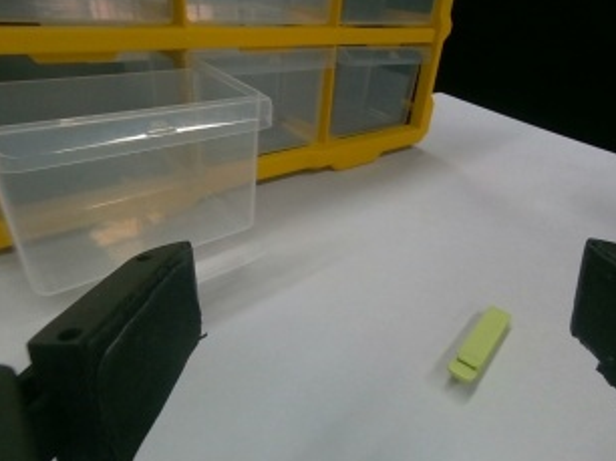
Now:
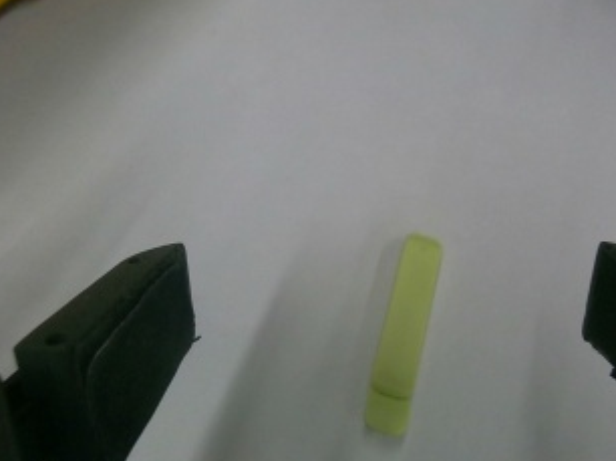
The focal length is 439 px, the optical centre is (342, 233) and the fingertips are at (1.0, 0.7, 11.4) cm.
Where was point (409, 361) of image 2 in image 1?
[483, 351]
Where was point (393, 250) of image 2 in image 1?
[477, 316]
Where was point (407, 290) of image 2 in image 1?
[485, 323]
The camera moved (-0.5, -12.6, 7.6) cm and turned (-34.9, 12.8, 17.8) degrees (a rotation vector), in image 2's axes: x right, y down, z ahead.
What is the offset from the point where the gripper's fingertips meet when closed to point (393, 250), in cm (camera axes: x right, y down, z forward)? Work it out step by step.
Match in image 1: (477, 316)
Lens distortion: small
Without the rotation = (477, 316) rotated by (34.9, -12.8, -17.8) degrees = (357, 8)
Disparity in y = 8 − 250 = -242 px
Pixels from centre = 8 − 233 = -225 px
Depth = (focal length × move down − pixels from centre × move ahead) ÷ disparity = (439 × (-12.6) − (-225) × 7.6) ÷ (-242) = (-5531.4 − (-1710)) ÷ (-242) = -3821.4 ÷ (-242) = 15.8 cm
Right of the camera = (x − centre x) × depth ÷ focal length = (393 − 342) × 15.8 ÷ 439 = 1.8 cm
Down from the camera = (y − centre y) × depth ÷ focal length = (250 − 233) × 15.8 ÷ 439 = 0.6 cm
Offset = (right, down, depth) − fingertips = (1.8, 0.6, 15.8) − (1.0, 0.7, 11.4) = (0.8, -0.1, 4.4) cm
Between the fingers? no
